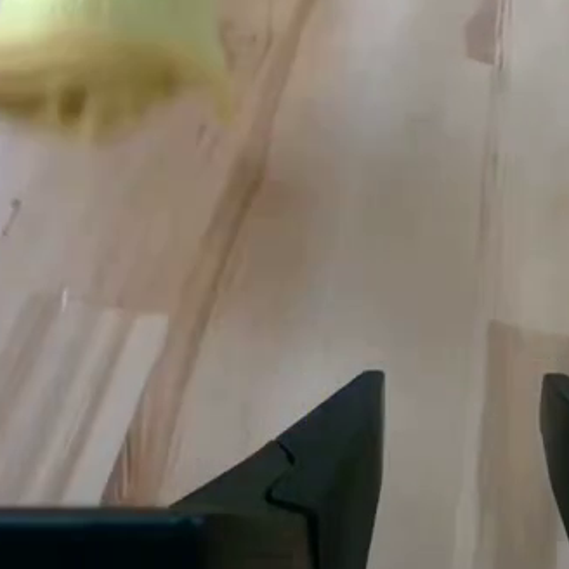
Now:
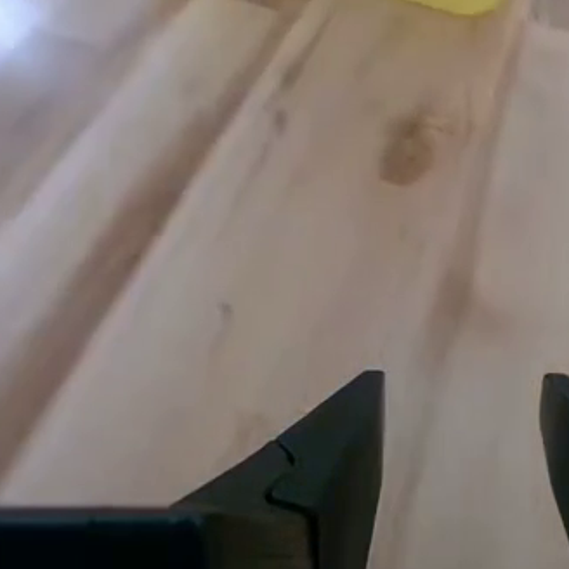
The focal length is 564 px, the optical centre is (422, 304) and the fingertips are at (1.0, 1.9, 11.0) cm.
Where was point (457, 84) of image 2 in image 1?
[261, 1]
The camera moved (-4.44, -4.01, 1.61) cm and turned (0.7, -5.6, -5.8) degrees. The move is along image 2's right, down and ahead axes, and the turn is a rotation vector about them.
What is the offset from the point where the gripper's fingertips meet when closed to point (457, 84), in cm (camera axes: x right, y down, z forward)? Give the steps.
Match in image 1: (261, 1)
Lens distortion: small
Corrected for the turn = (261, 1) rotated by (-0.7, 5.6, 5.8) degrees = (350, 4)
Shift in x = 350 − 457 = -107 px
Pixels from centre = 350 − 422 = -72 px
Depth = (focal length × move right − pixels from centre × move ahead) / shift = (564 × (-4.44) − (-72) × 1.61) / (-107) = (-2504.16 − (-115.92)) / (-107) = -2388.24 / (-107) = 22.3 cm
Right of the camera = (x − centre x) × depth / focal length = (457 − 422) × 22.3 / 564 = 1.4 cm
Down from the camera = (y − centre y) × depth / focal length = (84 − 304) × 22.3 / 564 = -8.7 cm
Offset = (right, down, depth) − fingertips = (1.4, -8.7, 22.3) − (1.0, 1.9, 11.0) = (0.4, -10.6, 11.3) cm
Would the fingertips close on that exact spot? no
